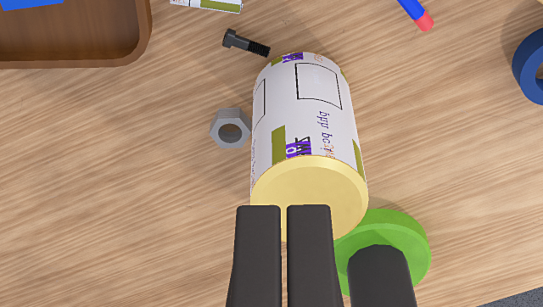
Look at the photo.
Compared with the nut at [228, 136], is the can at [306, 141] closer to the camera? yes
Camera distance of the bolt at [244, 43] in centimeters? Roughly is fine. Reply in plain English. Roughly 44 cm from the viewpoint.
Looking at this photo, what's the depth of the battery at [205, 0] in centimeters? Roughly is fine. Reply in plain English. Roughly 42 cm.
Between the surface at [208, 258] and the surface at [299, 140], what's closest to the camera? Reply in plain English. Pretty sure it's the surface at [299, 140].
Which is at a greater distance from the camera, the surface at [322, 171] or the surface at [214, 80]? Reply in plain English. My answer is the surface at [214, 80].
